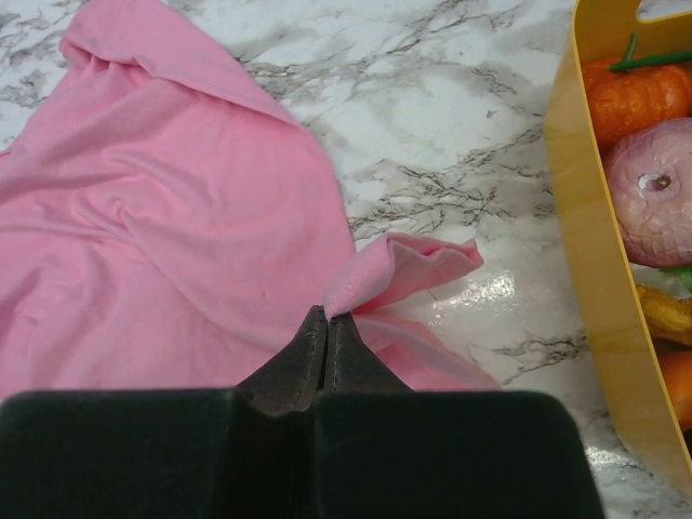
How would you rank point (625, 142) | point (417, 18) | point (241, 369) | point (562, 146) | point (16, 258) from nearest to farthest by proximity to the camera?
point (625, 142), point (562, 146), point (241, 369), point (417, 18), point (16, 258)

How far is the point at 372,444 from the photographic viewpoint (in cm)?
3.1

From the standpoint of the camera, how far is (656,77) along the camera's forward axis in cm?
24.9

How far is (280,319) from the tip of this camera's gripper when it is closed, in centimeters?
19.8

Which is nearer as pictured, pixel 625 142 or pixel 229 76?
pixel 625 142

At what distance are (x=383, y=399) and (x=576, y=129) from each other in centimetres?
24.2

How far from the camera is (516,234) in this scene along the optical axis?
1.046 feet

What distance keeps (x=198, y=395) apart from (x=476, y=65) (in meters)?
0.379

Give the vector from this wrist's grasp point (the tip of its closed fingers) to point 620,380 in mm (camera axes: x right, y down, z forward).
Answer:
(159, 47, 87)

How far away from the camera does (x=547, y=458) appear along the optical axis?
3.0cm

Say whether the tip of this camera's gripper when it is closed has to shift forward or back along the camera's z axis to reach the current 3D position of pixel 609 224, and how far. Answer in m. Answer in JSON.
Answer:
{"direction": "forward", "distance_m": 0.052}

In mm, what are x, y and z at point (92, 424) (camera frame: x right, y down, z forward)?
(-20, 13, 32)

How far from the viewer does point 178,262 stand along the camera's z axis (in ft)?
1.195

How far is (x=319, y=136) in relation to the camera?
36.4cm

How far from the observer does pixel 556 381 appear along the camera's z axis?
0.970 feet

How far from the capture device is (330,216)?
0.347 metres

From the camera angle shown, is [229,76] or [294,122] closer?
[294,122]

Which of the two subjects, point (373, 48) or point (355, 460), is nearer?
point (355, 460)

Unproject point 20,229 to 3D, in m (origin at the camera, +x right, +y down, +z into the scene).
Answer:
(-0.316, -0.031, 0.402)

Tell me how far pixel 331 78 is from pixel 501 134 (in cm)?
15.3

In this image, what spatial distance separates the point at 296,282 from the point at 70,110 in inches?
11.51

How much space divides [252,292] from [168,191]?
0.124 meters

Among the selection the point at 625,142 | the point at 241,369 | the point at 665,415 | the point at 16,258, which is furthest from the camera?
the point at 16,258

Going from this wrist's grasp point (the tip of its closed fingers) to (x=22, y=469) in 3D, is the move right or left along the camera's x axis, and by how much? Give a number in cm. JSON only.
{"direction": "left", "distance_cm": 1.8}

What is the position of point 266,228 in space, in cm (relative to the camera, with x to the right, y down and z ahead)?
(-6.9, -2.8, 35.5)

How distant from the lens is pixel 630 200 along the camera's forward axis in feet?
0.696

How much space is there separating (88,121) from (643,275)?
18.24 inches
